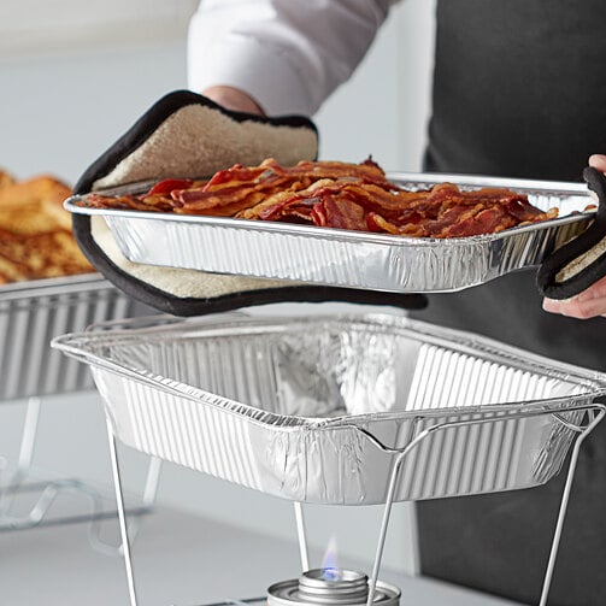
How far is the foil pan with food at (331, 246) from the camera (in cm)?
235.1
